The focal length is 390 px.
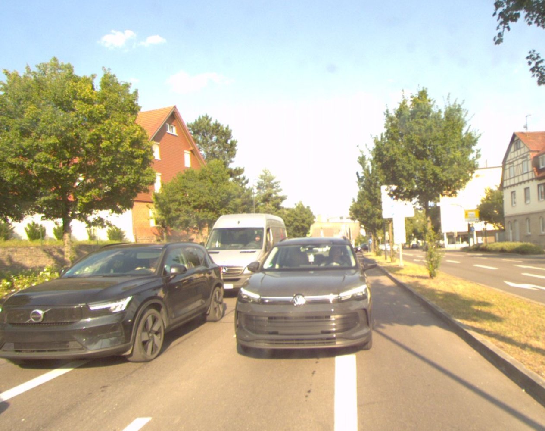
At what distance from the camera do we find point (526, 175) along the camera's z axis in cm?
3464

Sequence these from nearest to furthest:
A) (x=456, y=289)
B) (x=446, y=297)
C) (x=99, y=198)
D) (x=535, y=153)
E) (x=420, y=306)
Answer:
(x=420, y=306)
(x=446, y=297)
(x=456, y=289)
(x=99, y=198)
(x=535, y=153)

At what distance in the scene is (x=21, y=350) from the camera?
489cm

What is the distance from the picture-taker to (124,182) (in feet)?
55.2

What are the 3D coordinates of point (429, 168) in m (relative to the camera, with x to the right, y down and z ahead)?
(4.57, -1.35, 10.77)

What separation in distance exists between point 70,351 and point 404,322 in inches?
220

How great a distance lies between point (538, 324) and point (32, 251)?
2504cm

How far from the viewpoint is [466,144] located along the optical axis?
12421mm

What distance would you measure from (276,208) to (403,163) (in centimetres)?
3992

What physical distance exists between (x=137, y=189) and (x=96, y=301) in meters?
14.3

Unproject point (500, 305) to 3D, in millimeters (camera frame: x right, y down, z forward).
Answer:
(4999, 1955, 7705)

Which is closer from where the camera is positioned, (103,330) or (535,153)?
(103,330)

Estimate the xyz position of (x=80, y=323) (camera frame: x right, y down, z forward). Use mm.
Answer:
(-2110, 1249, 4855)

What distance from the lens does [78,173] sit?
17.8 m

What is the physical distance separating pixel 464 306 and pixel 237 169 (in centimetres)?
3879

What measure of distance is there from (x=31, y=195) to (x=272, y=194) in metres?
38.1

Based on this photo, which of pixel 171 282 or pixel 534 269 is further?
pixel 534 269

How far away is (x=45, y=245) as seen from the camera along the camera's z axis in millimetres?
25133

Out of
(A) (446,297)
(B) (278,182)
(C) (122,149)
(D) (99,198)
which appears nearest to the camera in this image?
(A) (446,297)

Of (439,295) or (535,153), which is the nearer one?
(439,295)

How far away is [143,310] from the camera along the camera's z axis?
5459 millimetres

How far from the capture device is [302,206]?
52.2 m

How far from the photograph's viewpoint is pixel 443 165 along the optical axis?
11.1m
